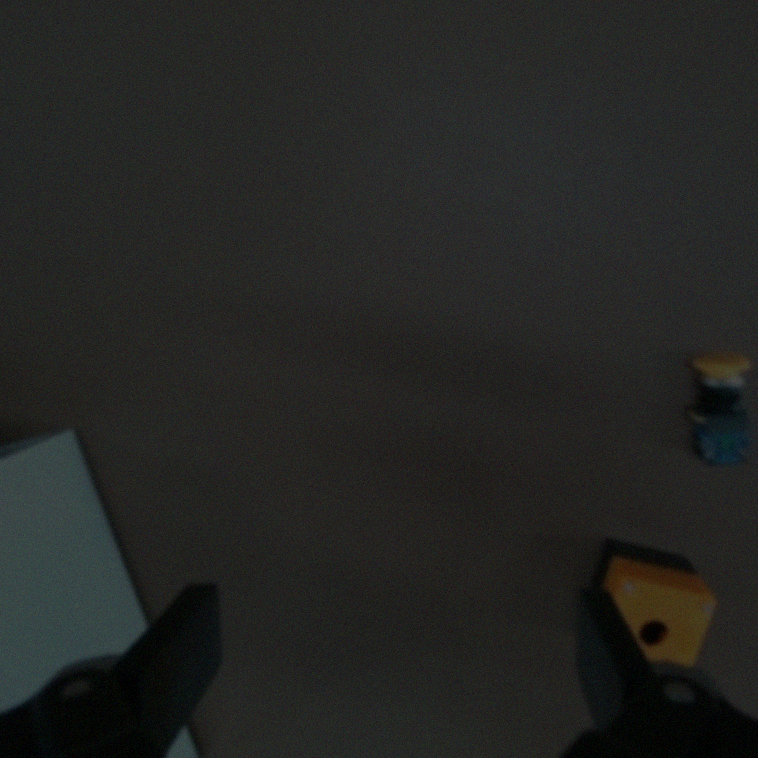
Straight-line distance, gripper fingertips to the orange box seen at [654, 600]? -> About 345 mm
